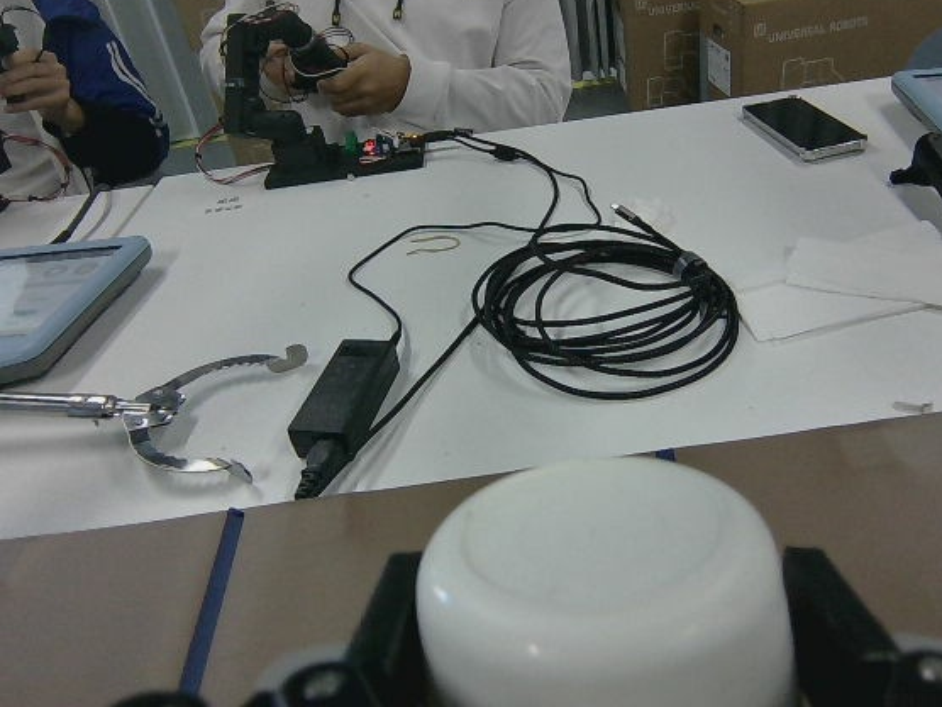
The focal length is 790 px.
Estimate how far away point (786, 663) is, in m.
0.118
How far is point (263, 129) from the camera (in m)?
0.969
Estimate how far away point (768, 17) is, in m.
2.355
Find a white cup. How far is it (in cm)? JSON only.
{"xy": [600, 580], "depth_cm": 11.3}
